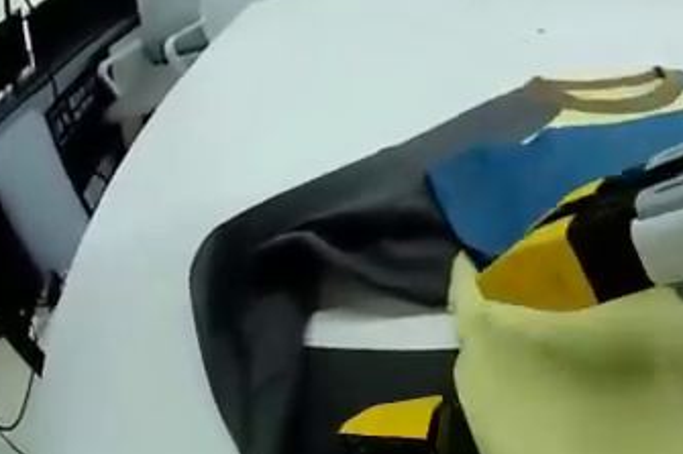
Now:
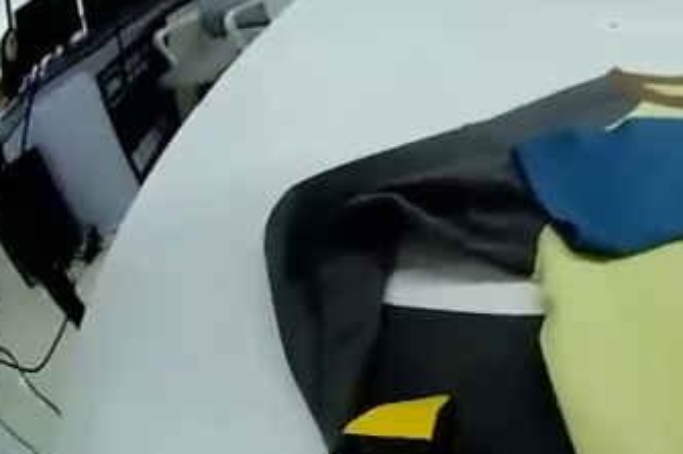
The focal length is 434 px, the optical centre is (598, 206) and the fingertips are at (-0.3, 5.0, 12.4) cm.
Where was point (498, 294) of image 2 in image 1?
[414, 328]
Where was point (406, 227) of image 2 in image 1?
[321, 266]
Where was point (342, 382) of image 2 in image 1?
[269, 428]
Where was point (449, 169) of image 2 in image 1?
[364, 200]
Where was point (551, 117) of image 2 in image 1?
[468, 133]
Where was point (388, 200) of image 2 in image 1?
[300, 240]
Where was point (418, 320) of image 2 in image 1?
[339, 361]
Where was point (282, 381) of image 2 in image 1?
[216, 430]
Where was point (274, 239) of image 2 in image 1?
[198, 286]
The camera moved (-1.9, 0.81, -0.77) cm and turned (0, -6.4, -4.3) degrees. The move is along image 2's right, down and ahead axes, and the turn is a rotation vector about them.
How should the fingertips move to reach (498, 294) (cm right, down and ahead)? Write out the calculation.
Same point in image 1: (414, 328)
Lens distortion: too large to triangulate
Depth by eye ≈ 18.2 cm
Right of the camera ≈ -4.3 cm
Down from the camera ≈ 3.8 cm
Offset = (right, down, depth) − fingertips = (-4.3, 3.8, 18.2) − (-0.3, 5.0, 12.4) = (-4.0, -1.2, 5.8) cm
Between the fingers? no
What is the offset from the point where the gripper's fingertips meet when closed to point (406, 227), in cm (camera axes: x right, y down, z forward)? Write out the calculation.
Same point in image 1: (321, 266)
Lens distortion: too large to triangulate
Depth by eye ≈ 18.8 cm
Right of the camera ≈ -8.9 cm
Down from the camera ≈ 1.0 cm
Offset = (right, down, depth) − fingertips = (-8.9, 1.0, 18.8) − (-0.3, 5.0, 12.4) = (-8.6, -4.0, 6.4) cm
Between the fingers? no
